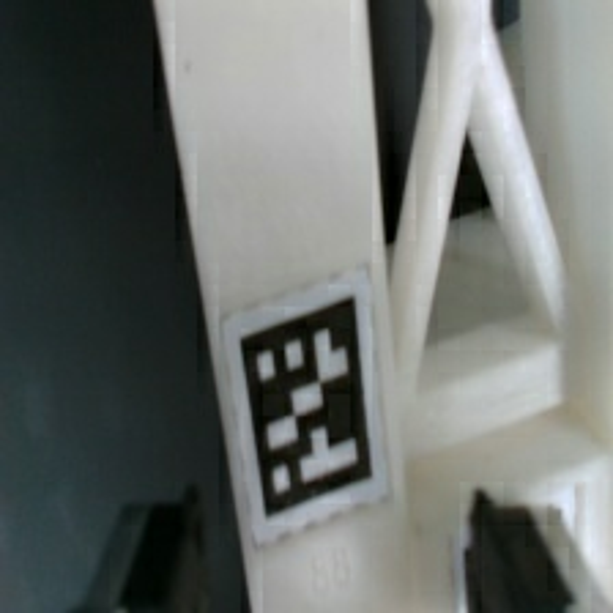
How wide is the small white tagged block seen at column 302, row 376 where the fingers would close on it in cm?

2.5cm

Camera distance of the small white tagged block seen at column 302, row 376 in cm?

7.5cm

